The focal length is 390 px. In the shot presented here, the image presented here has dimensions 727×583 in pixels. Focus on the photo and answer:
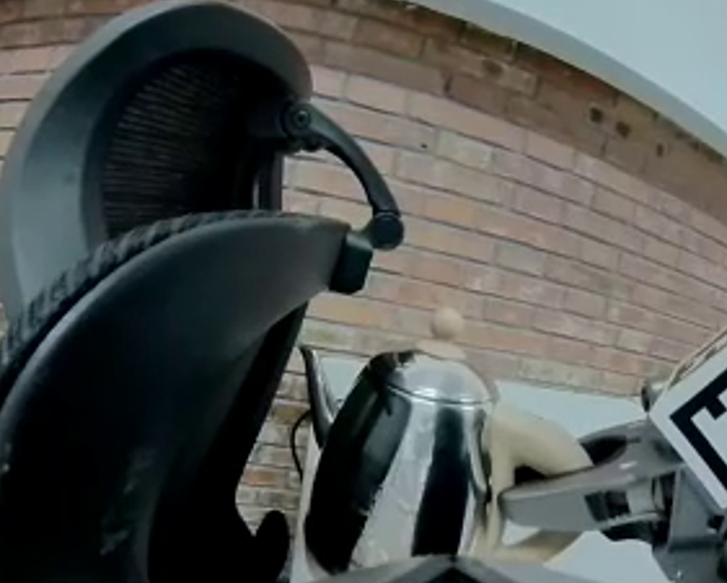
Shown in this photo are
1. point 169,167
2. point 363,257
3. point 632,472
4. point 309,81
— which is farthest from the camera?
point 309,81

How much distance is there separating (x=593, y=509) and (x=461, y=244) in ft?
2.104

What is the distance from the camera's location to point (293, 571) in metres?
0.268

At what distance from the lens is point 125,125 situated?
0.179 m

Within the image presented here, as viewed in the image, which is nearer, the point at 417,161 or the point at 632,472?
the point at 632,472

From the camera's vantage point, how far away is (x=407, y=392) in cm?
24.3

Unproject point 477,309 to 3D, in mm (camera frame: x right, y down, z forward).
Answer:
(239, 35, 797)

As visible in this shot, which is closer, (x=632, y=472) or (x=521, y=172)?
(x=632, y=472)

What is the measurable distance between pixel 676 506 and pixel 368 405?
0.195 m

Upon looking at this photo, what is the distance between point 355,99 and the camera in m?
0.727

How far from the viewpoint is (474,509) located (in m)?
0.227

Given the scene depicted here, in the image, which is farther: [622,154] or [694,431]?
[622,154]

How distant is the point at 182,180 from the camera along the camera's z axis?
0.746ft

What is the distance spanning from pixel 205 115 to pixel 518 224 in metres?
0.688

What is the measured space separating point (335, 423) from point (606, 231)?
0.804 meters

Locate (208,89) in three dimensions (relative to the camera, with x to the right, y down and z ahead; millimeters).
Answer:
(-88, -113, 212)

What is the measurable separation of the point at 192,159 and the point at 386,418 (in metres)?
0.197

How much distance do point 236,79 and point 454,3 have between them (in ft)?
1.948

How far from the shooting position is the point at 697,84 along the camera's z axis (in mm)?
602

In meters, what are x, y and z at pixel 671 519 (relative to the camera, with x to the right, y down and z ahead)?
(0.160, 0.118, 0.141)

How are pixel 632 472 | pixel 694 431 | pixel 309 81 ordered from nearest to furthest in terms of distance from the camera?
pixel 694 431 → pixel 632 472 → pixel 309 81

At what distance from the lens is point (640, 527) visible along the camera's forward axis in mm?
176

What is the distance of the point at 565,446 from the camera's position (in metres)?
0.214
